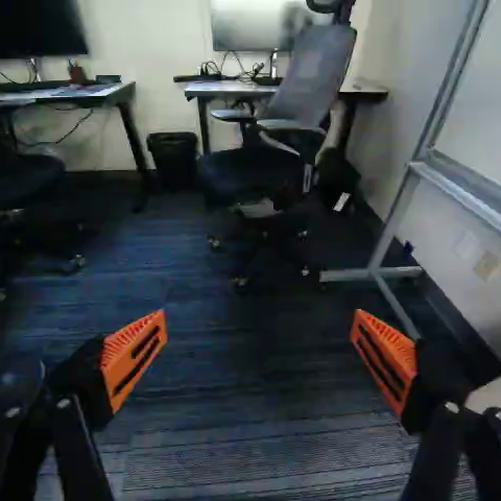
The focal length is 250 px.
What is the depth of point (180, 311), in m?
1.186
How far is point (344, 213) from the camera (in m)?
1.864
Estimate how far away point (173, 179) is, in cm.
204.5
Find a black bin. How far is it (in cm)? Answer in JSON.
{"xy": [173, 150], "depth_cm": 188.5}
